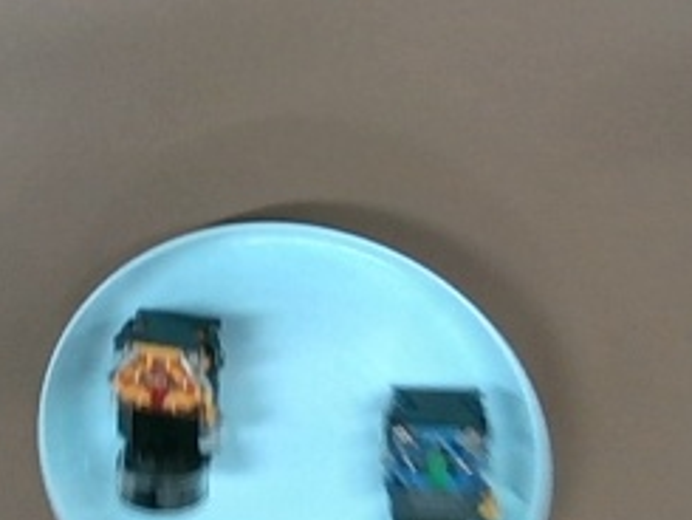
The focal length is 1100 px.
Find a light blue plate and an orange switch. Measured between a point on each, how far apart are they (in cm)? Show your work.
Light blue plate: pixel (295, 430), depth ≈ 41.7 cm
Orange switch: pixel (168, 414), depth ≈ 39.0 cm
Difference across the image ≈ 4.8 cm
Depth difference = 41.7 − 39.0 = 2.7 cm
Total distance = √(difference across the image² + depth difference²) = √(4.8² + 2.7²) = 5.5 cm
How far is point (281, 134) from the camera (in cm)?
38.9
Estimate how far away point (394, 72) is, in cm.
37.7
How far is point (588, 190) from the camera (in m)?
0.38
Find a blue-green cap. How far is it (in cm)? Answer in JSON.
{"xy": [439, 487], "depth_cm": 38.3}
